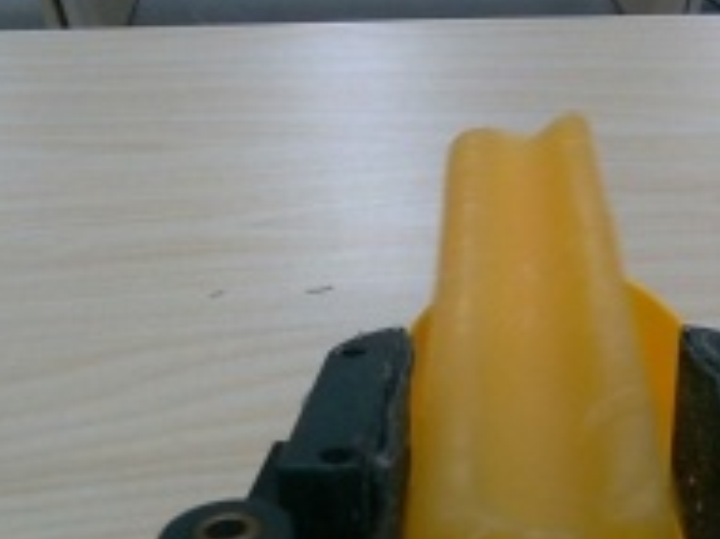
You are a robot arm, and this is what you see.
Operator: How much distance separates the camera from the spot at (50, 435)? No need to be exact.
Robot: The spot at (50, 435) has a depth from the camera of 9 in.
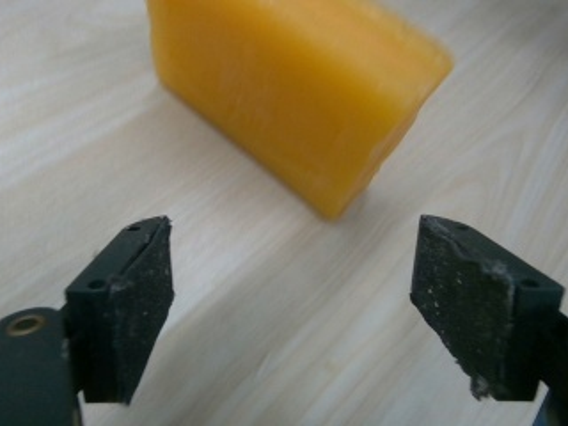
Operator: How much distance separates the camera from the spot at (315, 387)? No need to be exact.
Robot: The spot at (315, 387) has a depth from the camera of 5 in.
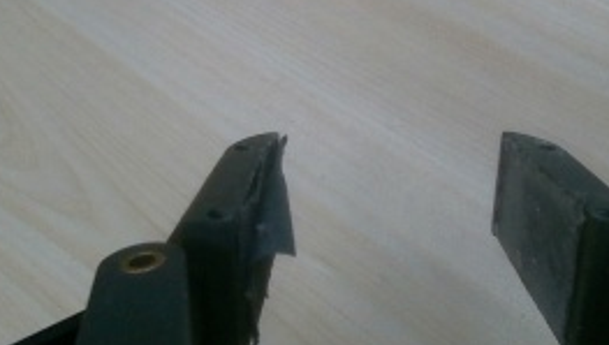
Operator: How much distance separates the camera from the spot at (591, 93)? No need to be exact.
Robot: The spot at (591, 93) has a depth from the camera of 6 in.
